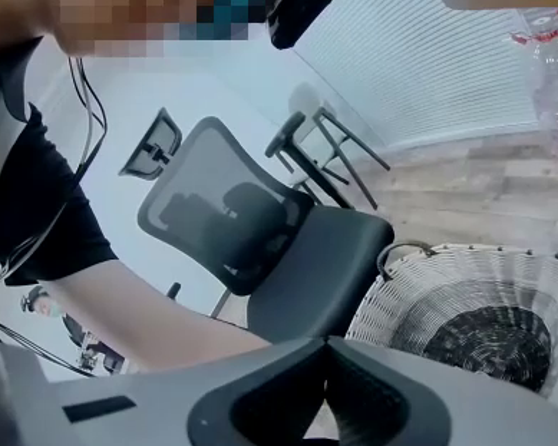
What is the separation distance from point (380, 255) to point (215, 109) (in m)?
2.54

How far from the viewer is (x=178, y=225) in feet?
2.83

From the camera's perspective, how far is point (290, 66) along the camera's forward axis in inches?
54.82

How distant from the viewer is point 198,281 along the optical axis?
2.52 meters

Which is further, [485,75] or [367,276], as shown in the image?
[485,75]

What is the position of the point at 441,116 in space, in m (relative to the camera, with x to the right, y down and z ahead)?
(0.847, -0.603, 0.907)

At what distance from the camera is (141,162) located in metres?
0.93

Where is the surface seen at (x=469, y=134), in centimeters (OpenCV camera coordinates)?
(98.1, -50.1, 83.0)

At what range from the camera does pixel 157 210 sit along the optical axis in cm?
85.8

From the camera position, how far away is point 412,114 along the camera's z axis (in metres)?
1.04

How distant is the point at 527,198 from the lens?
46.2 centimetres

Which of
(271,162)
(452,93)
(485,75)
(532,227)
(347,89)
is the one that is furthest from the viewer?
(271,162)

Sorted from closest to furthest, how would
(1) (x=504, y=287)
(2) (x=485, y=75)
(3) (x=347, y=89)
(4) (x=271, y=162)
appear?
(1) (x=504, y=287), (2) (x=485, y=75), (3) (x=347, y=89), (4) (x=271, y=162)

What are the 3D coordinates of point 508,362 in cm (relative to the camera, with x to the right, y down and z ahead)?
(55.5, 36.1, 29.2)

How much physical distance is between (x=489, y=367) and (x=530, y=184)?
687 mm

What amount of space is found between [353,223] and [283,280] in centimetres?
31.2

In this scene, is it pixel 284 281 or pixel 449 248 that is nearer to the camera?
pixel 449 248

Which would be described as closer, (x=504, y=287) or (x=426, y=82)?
(x=504, y=287)

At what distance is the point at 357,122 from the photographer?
1.45 meters

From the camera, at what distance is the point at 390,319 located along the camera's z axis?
16.25 inches

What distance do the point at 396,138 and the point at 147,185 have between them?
245.0cm

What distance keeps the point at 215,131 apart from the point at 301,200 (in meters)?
0.43

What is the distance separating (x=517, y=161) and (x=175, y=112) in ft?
9.45
